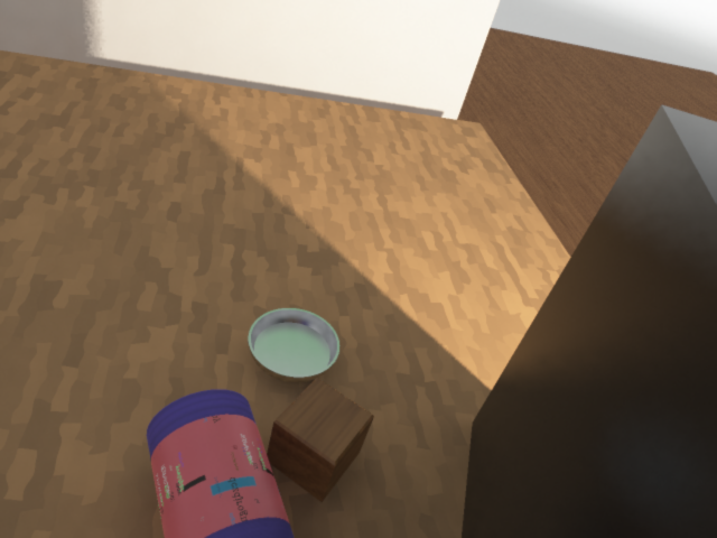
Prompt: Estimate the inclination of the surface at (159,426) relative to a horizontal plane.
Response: 55°

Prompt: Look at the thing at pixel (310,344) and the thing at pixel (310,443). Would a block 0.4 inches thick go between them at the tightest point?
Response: Yes

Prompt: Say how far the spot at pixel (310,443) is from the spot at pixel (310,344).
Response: 4.1 inches

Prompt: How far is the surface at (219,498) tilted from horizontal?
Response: 11°

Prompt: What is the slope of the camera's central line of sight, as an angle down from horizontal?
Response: 38°

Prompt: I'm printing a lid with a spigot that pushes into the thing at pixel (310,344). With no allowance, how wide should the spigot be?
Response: 2.2 inches

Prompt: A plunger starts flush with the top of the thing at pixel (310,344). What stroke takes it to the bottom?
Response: 0.4 inches

